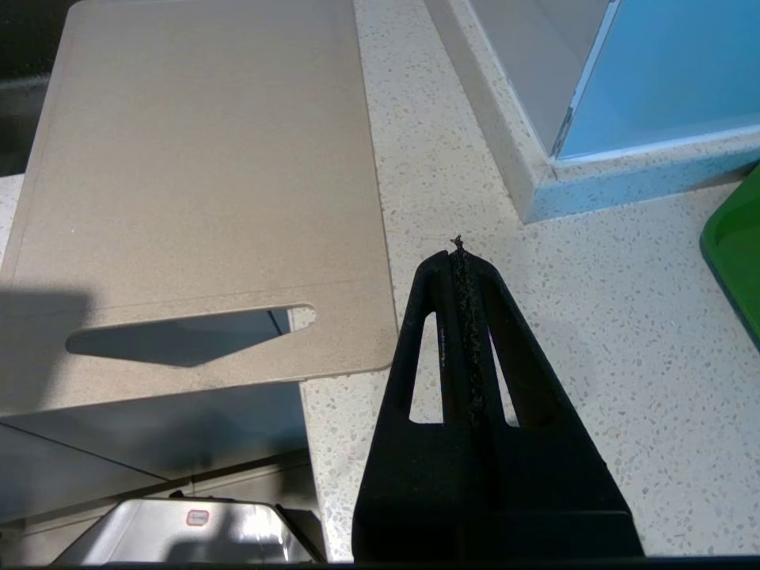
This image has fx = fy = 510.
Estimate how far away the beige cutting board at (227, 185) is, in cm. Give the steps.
Physical size ≈ 26.0 cm
Endpoints: (16, 211), (375, 167)
Size in the image = √((375 − 16)² + (211 − 167)²) = 362 px
Distance = focal length × physical size ÷ size in the image = 510 × 26.0 ÷ 362 = 36.6 cm
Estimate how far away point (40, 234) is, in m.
0.35
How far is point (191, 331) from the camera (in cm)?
32.7
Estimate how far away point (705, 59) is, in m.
0.29
